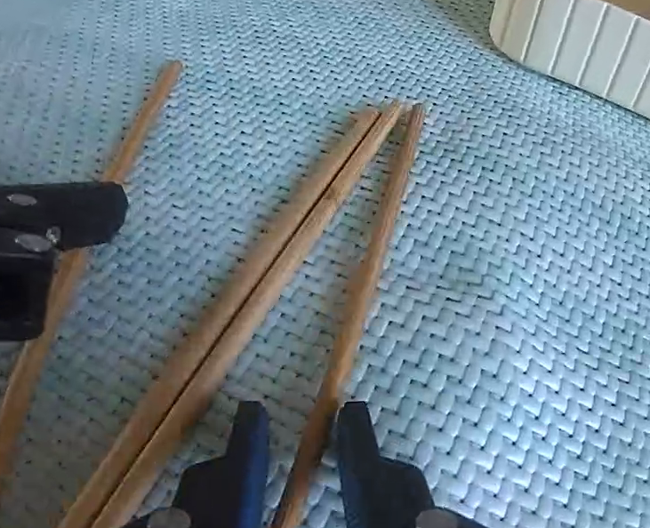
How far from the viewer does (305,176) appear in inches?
7.17

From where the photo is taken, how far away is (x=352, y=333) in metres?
0.142

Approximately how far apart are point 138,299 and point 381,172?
9.0 cm

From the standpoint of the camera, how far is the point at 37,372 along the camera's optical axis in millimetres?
129

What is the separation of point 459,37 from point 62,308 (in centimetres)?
22.6

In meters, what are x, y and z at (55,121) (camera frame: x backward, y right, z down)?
(-0.197, -0.109, -0.058)

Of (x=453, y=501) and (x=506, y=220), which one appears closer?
(x=453, y=501)

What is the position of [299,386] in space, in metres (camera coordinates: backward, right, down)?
(-0.133, -0.006, 0.030)

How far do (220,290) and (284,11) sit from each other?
0.179 m

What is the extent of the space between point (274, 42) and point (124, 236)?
128mm

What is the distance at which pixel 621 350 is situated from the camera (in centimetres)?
14.8

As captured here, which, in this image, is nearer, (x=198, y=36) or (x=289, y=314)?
(x=289, y=314)

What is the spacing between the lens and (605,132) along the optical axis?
214 millimetres

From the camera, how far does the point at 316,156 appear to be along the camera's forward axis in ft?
0.623

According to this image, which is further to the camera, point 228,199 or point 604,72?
point 604,72

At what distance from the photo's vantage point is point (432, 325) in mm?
147

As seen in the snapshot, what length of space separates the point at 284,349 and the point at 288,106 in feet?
0.354

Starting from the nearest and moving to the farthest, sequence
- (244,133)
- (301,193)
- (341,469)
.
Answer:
1. (341,469)
2. (301,193)
3. (244,133)

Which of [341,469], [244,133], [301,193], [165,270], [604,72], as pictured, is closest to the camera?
[341,469]

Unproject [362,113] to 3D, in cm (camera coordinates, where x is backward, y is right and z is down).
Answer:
(-20.7, 1.5, -5.9)

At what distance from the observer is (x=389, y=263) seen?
0.528ft

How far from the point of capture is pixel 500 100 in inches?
8.61

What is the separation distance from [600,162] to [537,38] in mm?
73
